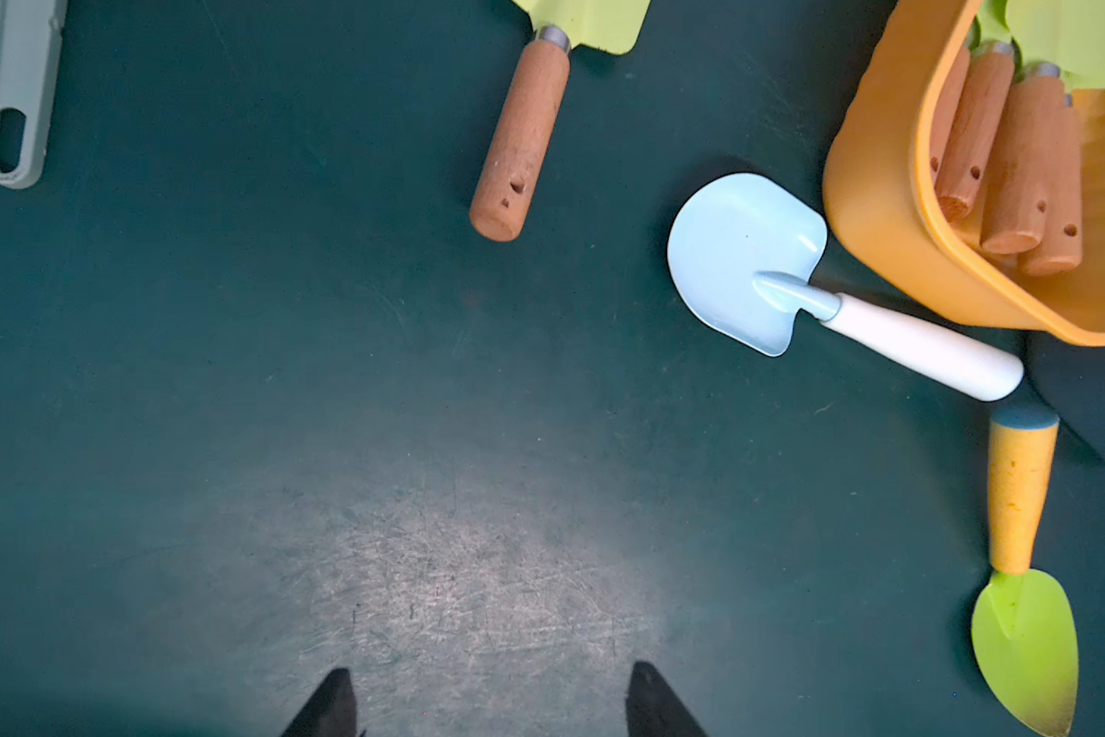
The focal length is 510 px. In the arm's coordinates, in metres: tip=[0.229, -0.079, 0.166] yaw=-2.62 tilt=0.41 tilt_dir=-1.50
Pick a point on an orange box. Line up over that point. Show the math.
Orange box: at (983, 294)
Where the gripper would land: (432, 447)
Error right in the picture ≈ 0.235 m
Error up in the picture ≈ 0.068 m
Picture right, in the arm's axes = (cos(yaw), sin(yaw)) = (cos(-2.62), sin(-2.62)) = (-0.867, -0.498)
Picture up, in the arm's axes = (-sin(yaw), cos(yaw)) = (0.498, -0.867)
Move = error right × picture right + error up × picture up = 0.235 × (-0.867, -0.498) + 0.068 × (0.498, -0.867) = (-0.170, -0.176) m
Target = tip + move = (0.229, -0.079) + (-0.170, -0.176) = (0.059, -0.255) m
Length of the move = √((-0.170)² + (-0.176)²) = 0.245 m
Lined up already (within 0.02 m)? 0.245 ≥ 0.02, so no
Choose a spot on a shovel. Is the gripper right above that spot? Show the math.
Shovel: at (745, 243)
Where the gripper would land: (432, 447)
Error right in the picture ≈ 0.157 m
Error up in the picture ≈ 0.092 m
Picture right, in the arm's axes = (cos(yaw), sin(yaw)) = (cos(-2.62), sin(-2.62)) = (-0.867, -0.498)
Picture up, in the arm's axes = (-sin(yaw), cos(yaw)) = (0.498, -0.867)
Move = error right × picture right + error up × picture up = 0.157 × (-0.867, -0.498) + 0.092 × (0.498, -0.867) = (-0.090, -0.158) m
Target = tip + move = (0.229, -0.079) + (-0.090, -0.158) = (0.139, -0.237) m
Length of the move = √((-0.090)² + (-0.158)²) = 0.182 m
Lined up (within 0.02 m)? 0.182 ≥ 0.02, so no
